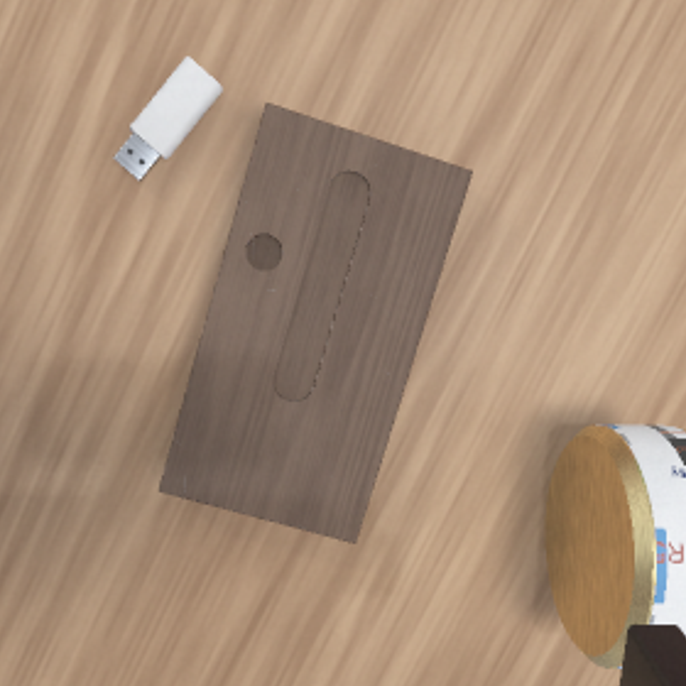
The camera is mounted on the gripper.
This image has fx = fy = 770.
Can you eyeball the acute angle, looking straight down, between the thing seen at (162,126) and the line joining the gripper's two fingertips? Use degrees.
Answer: ~50 deg.
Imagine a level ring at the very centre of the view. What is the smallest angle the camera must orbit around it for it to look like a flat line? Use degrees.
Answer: ~83 deg.
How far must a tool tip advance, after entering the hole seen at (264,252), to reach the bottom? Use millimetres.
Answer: ~6 mm.
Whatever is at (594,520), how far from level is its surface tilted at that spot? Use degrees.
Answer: ~90 deg.
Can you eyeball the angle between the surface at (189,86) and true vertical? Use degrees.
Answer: ~90 deg.
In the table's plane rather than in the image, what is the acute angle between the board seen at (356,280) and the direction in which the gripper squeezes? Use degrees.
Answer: ~74 deg.
